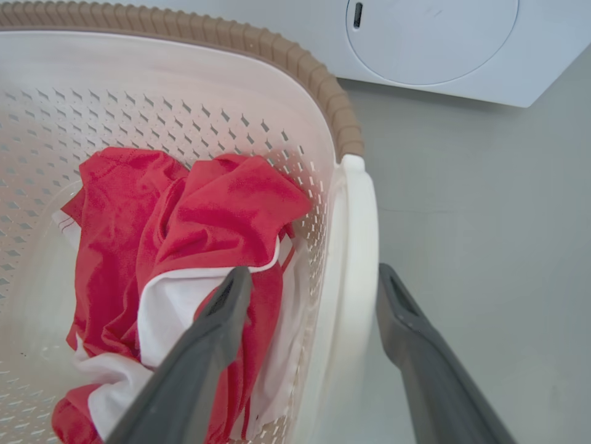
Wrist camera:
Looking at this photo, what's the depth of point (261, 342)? ~14.5 cm
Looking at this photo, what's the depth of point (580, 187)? ~24.4 cm
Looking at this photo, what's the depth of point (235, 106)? ~15.6 cm
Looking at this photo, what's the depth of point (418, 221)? ~24.9 cm
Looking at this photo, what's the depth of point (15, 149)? ~20.1 cm
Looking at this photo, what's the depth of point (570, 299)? ~22.3 cm
